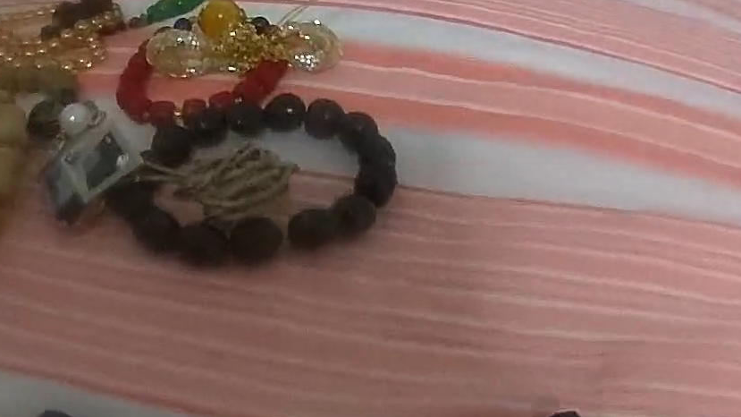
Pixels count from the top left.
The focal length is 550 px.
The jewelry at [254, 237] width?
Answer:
That'd be about 0.08 m.
